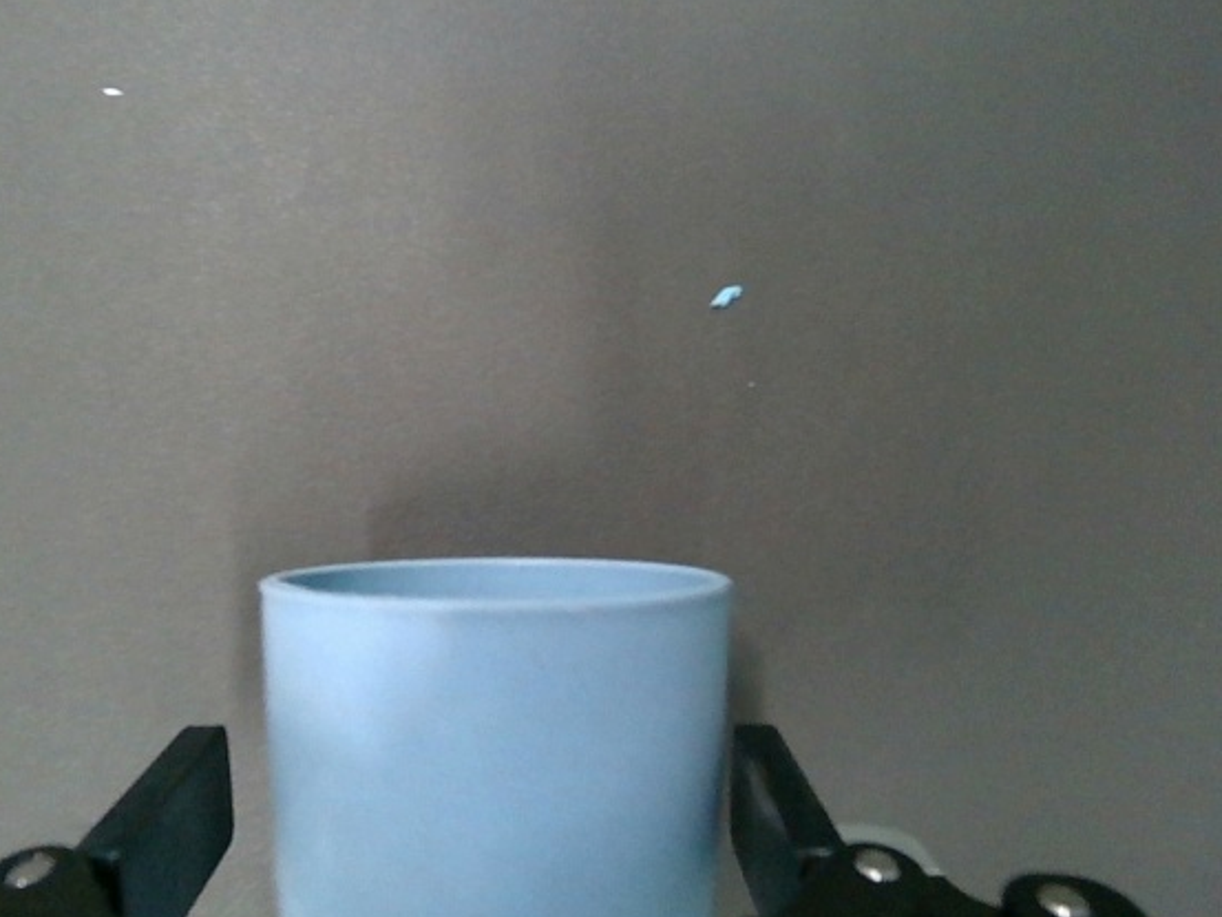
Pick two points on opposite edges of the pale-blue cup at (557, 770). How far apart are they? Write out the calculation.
Real size ~ 7.1 cm
Endpoints: (272, 770), (721, 770)
Size in pixels = 721 - 272 = 449 px
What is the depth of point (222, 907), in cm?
17.6
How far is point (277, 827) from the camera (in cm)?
13.3
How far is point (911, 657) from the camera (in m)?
0.184
